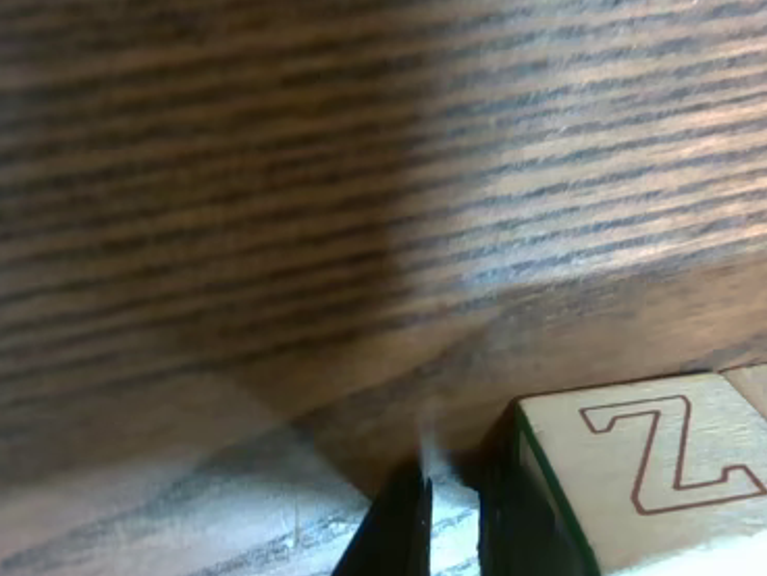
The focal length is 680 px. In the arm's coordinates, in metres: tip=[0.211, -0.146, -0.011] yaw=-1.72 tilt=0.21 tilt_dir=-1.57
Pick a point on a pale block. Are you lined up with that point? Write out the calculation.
Pale block: at (718, 531)
Spot straight below the gripper: (439, 487)
Error right in the picture ≈ 0.025 m
Error up in the picture ≈ 0.014 m (measured parallel to the ground, though from here the point appears below the landing spot)
Picture right, in the arm's axes = (cos(yaw), sin(yaw)) = (cos(-1.72), sin(-1.72)) = (-0.149, -0.989)
Picture up, in the arm's axes = (-sin(yaw), cos(yaw)) = (0.989, -0.149)
Move = error right × picture right + error up × picture up = 0.025 × (-0.149, -0.989) + 0.014 × (0.989, -0.149) = (0.010, -0.027) m
New position = tip + move = (0.211, -0.146) + (0.010, -0.027) = (0.221, -0.173) m
Length of the move = √(0.010² + (-0.027)²) = 0.029 m
Lined up (within 0.02 m)? 0.029 ≥ 0.02, so no
